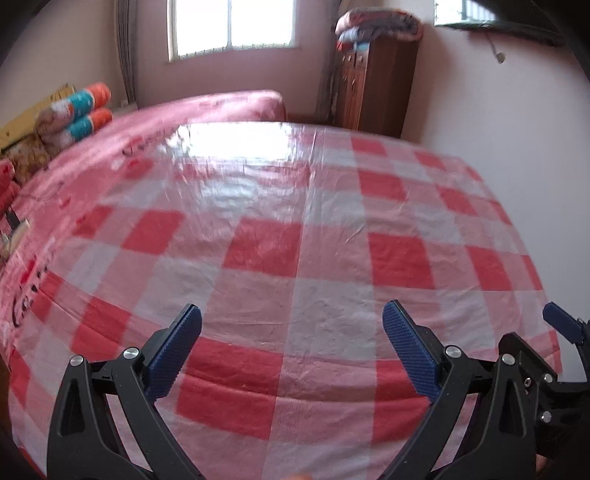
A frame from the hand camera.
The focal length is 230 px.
Prompt: Say which is more distant from the camera: the bed seen at [229, 107] or pixel [243, 291].
Response: the bed seen at [229, 107]

Prompt: Quick sanity check: pixel [405, 258] more than 8 centimetres out from the camera?
Response: yep

Prompt: Find the distance between the red-checked plastic sheet seen at [302, 236] and the camera. A rough figure will do. Don't use digits.
Response: nineteen centimetres

Prompt: Could you estimate how far pixel [413, 260] is from the camera? A rough figure will do. Don't use digits.
Response: seventeen centimetres

Prompt: Which would the camera see as farther away: pixel [185, 119] or pixel [314, 104]?
Response: pixel [314, 104]

Prompt: Is pixel [416, 146] set back farther from the camera than pixel [477, 261]?
Response: yep

